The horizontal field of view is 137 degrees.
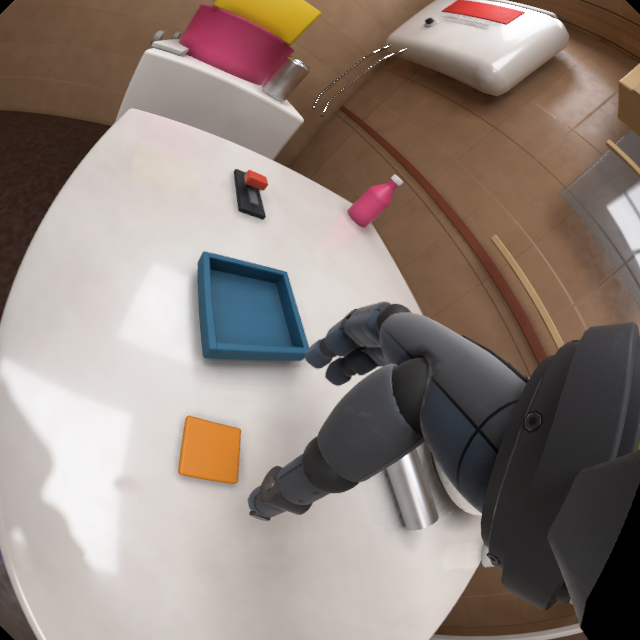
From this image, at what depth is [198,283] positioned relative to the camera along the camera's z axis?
25.5 cm

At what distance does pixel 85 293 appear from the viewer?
0.572ft

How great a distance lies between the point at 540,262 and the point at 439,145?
2.765ft

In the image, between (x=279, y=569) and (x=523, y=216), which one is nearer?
(x=279, y=569)

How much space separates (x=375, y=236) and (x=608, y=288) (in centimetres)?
93.9

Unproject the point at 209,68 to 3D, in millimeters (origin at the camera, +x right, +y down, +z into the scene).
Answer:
(-365, -831, 545)

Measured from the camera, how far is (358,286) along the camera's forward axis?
51.3cm

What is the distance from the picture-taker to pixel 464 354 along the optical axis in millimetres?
62

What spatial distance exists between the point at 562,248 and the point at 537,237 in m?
0.120

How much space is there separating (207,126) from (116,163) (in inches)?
25.13

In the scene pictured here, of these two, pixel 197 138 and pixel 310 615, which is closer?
pixel 310 615

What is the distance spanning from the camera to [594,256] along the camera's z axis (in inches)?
24.05

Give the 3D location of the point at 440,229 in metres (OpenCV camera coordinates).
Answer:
(0.582, -0.437, 1.148)

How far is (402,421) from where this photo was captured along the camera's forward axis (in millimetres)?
65

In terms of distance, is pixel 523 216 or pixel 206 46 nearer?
pixel 206 46

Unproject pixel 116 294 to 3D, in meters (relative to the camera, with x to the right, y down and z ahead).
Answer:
(-0.189, -0.024, 0.197)

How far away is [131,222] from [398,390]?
0.327m

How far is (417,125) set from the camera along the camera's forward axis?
49.25 inches

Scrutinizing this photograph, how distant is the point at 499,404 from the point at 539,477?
2.1 centimetres

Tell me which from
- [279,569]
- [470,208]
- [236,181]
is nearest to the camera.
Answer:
[279,569]

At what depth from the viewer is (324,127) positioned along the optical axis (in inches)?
75.95

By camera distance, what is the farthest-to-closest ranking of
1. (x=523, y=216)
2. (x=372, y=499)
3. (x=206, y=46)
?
(x=523, y=216)
(x=206, y=46)
(x=372, y=499)

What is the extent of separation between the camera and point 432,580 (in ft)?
0.734
